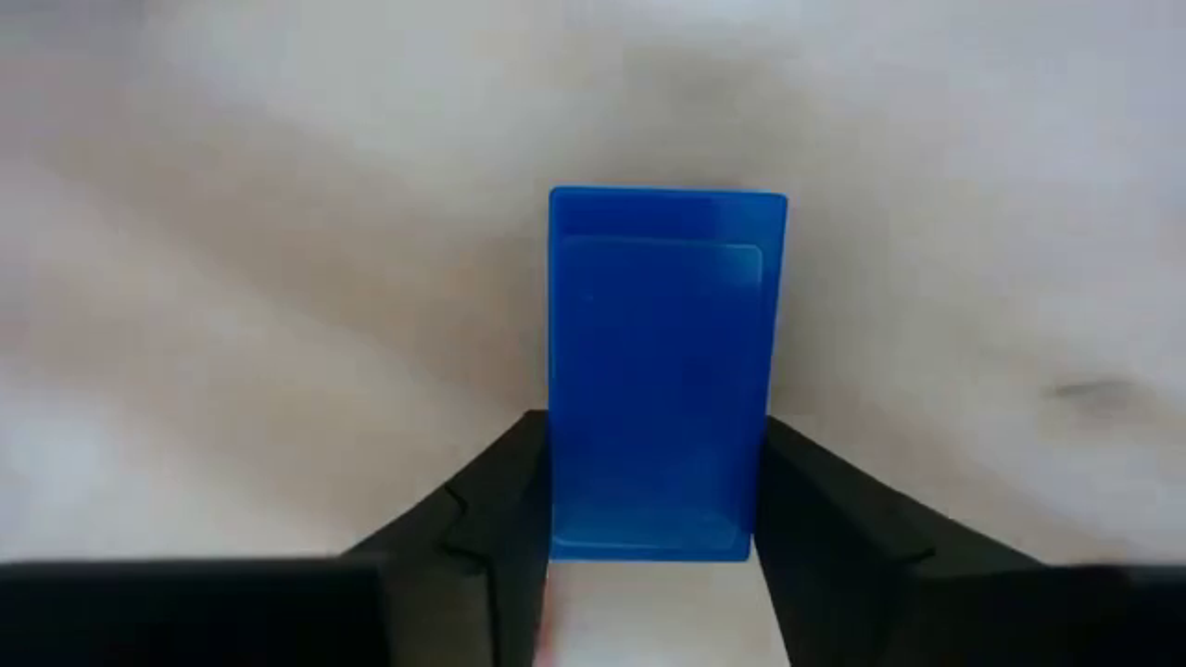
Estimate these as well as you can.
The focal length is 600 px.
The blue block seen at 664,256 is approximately 3.4 cm in width.
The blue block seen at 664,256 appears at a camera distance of 8.8 cm.
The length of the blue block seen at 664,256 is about 5.9 cm.
